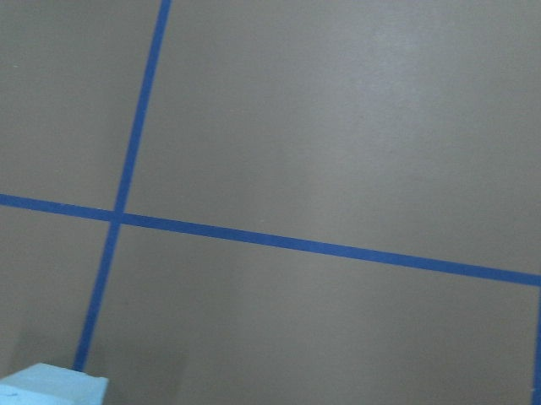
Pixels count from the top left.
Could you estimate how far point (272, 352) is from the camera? Depth: 0.336 m.
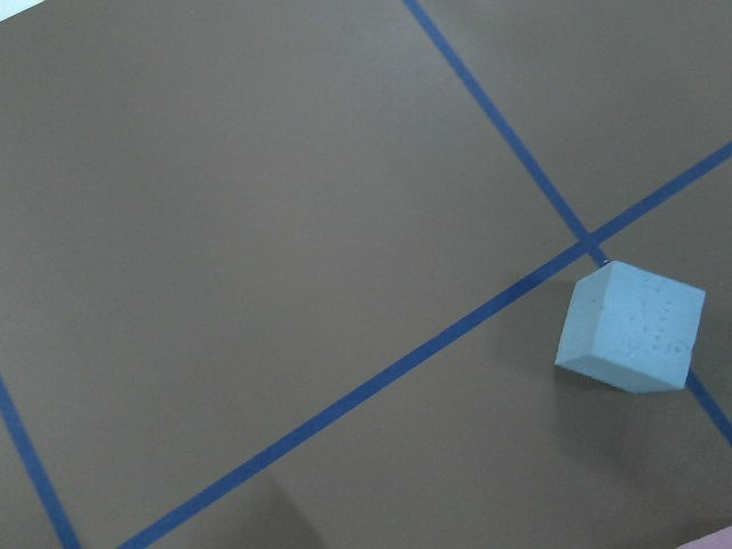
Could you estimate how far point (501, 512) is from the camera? Depth: 0.343 m.
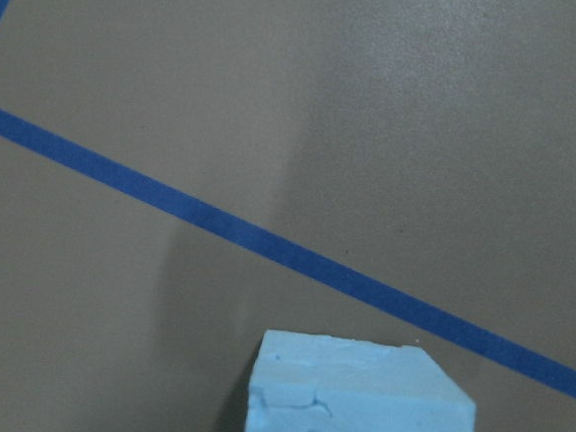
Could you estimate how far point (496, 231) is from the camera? Depth: 0.171 m.
